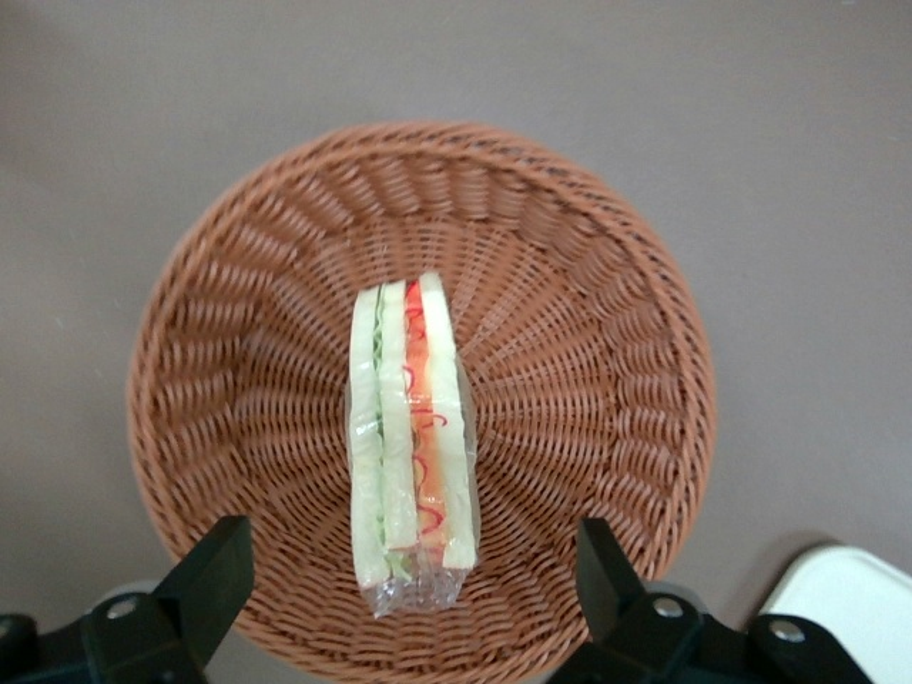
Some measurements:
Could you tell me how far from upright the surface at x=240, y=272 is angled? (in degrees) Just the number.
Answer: 33
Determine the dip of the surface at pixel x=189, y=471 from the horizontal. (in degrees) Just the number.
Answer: 58
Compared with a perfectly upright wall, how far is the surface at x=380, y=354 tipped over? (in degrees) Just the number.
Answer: 49
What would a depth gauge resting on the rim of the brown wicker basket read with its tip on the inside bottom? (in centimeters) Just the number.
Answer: 5
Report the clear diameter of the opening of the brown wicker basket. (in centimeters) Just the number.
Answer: 27
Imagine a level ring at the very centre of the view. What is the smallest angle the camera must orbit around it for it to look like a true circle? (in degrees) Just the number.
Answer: 5
